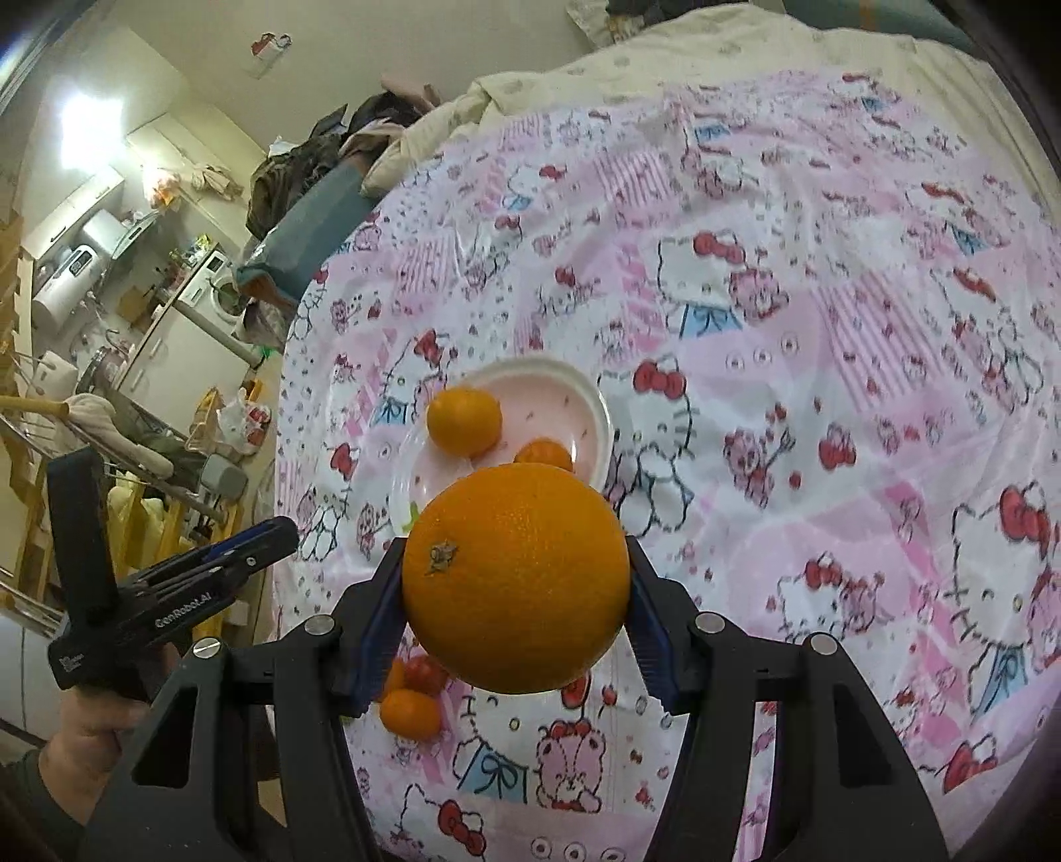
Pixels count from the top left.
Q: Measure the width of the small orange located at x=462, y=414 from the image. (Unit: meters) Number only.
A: 0.064
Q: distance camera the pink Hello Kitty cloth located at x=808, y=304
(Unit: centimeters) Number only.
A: 23.1
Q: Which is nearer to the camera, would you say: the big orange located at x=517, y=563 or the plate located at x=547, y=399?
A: big orange
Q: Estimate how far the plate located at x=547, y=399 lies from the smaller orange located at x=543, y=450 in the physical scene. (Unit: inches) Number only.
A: 2.8
